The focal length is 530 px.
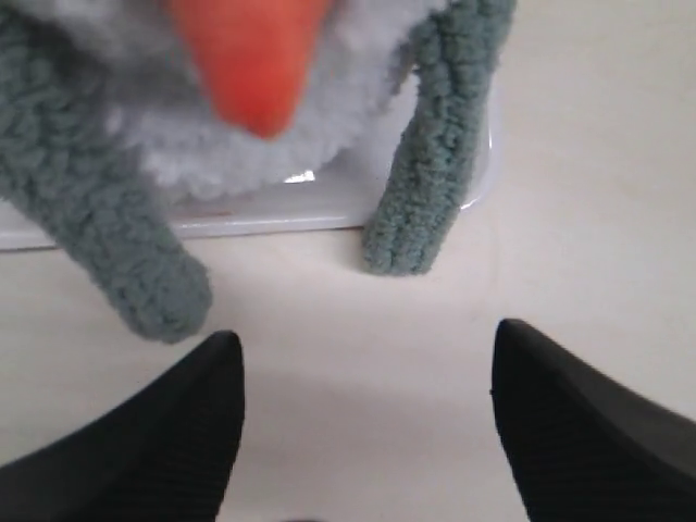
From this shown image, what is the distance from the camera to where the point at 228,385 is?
10.6 centimetres

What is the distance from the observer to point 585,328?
28.4 centimetres

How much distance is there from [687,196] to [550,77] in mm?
107

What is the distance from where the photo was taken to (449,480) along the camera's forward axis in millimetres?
261

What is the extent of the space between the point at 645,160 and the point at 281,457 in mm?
246

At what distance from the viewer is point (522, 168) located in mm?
276

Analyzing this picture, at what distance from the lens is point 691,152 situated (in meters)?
0.306

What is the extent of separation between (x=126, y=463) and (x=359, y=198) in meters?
0.189

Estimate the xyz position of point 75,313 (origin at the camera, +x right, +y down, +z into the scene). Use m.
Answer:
(-0.110, 0.030, 0.219)

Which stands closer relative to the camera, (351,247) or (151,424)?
(151,424)

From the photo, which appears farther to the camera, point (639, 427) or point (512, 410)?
point (512, 410)

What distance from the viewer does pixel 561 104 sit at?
28.3 centimetres

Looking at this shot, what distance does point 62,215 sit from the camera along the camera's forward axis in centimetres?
11.7

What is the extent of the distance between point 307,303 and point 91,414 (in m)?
0.098

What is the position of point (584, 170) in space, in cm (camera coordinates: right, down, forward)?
(12.6, -3.7, 28.6)

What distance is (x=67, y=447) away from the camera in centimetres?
7.1

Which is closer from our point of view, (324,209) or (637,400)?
(637,400)
